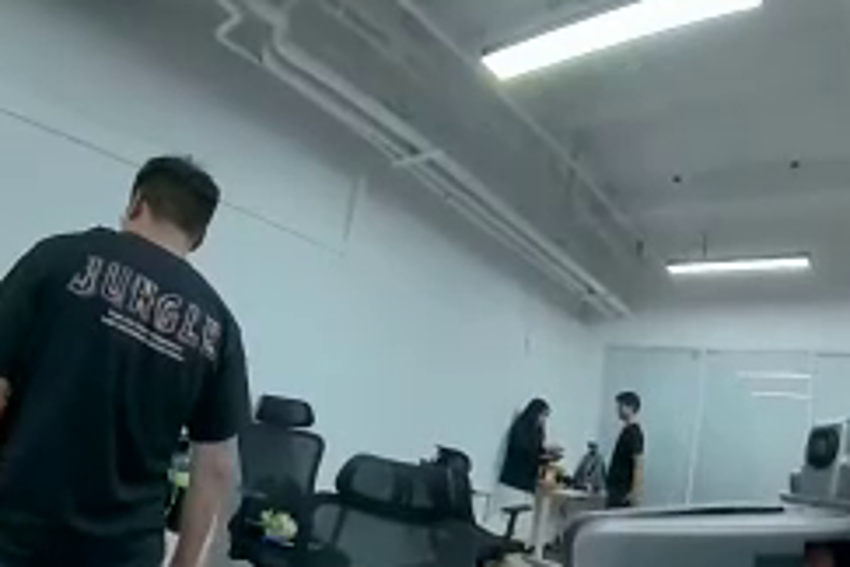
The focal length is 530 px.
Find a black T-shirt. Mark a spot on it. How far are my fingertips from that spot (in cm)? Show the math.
Where the fingertips would meet: pixel (404, 564), depth ≈ 11.0 cm
Black T-shirt: pixel (92, 418), depth ≈ 86.8 cm
Ahead = object depth - fingertip depth = 86.8 - 11.0 = 75.8 cm
Right of the fingertips ≈ -49.5 cm
Down from the fingertips ≈ 11.9 cm
Straight-line distance = sqrt(ahead^2 + right^2 + down^2) = sqrt(75.8^2 + (-49.5)^2 + 11.9^2) = 91.3 cm
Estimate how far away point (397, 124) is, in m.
2.901
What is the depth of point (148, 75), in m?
2.501
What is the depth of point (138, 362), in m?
0.911
